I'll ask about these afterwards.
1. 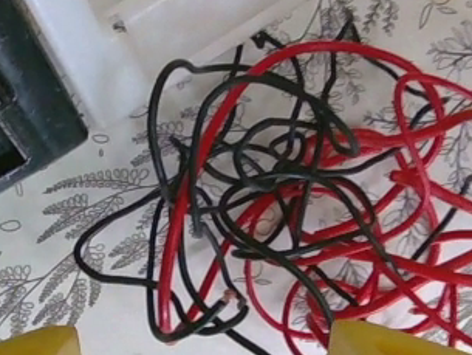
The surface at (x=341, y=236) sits 18.2 cm from the camera.
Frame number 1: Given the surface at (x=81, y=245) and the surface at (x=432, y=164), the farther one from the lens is the surface at (x=432, y=164).
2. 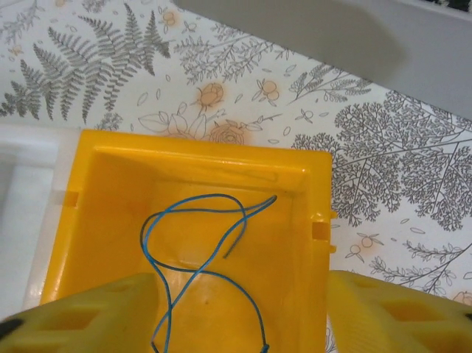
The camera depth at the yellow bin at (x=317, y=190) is 12.4 cm.
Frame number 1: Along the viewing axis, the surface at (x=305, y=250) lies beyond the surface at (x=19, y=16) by 6.9 cm.
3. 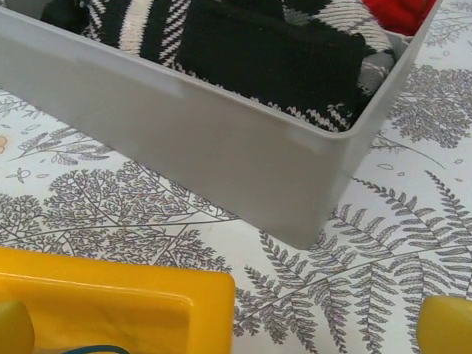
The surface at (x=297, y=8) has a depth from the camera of 17.6 cm.
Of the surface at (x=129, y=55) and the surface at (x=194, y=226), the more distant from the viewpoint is the surface at (x=194, y=226).
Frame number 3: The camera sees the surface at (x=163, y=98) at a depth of 16.3 cm.
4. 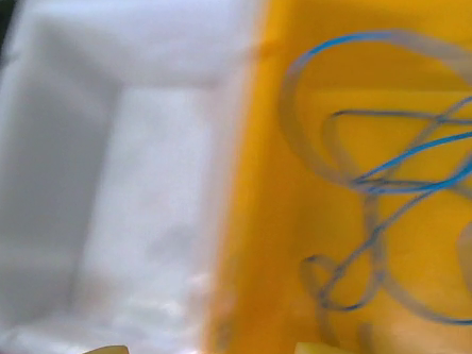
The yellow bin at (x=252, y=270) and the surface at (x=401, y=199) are 9.3 cm apart.
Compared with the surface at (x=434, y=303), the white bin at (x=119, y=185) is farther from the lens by 6.3 cm.
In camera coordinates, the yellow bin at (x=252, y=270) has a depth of 13.9 cm.
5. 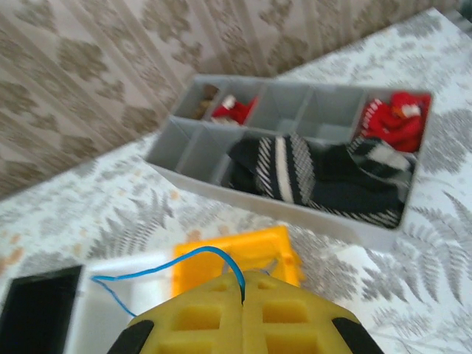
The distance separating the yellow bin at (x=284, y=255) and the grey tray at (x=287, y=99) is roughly 20.5 cm.
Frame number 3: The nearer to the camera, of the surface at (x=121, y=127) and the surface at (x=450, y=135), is the surface at (x=121, y=127).
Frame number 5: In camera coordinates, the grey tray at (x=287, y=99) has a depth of 37.2 cm.
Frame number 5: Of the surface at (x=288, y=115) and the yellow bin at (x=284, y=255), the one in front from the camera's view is the yellow bin at (x=284, y=255).
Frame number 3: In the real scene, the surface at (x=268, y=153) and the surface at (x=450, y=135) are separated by 15.1 cm, point to point.
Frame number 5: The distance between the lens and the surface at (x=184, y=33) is 40.9 cm.
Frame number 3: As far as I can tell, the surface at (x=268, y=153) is 15.2 cm from the camera.
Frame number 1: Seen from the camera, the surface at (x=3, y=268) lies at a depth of 16.4 cm.
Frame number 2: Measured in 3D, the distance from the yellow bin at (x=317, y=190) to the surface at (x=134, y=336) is 8.7 cm.
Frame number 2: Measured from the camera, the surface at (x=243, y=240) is 19.4 cm away.
